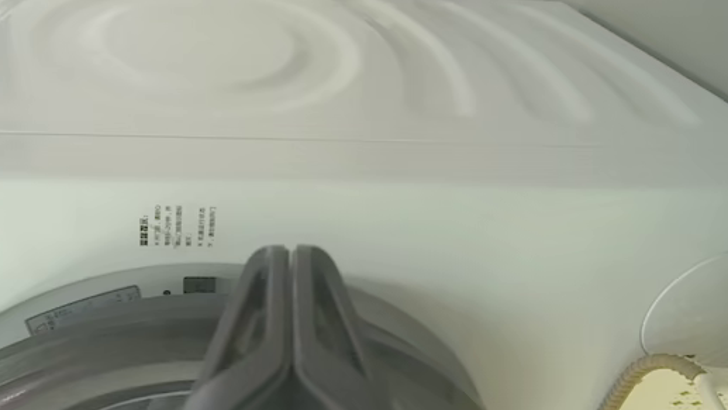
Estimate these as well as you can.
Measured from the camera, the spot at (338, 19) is 695 mm away.
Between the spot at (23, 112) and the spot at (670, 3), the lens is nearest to the spot at (23, 112).
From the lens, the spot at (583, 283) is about 507 mm away.
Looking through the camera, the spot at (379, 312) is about 453 mm away.
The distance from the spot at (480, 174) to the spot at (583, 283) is 122 mm.
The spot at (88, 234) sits 395 mm from the camera.
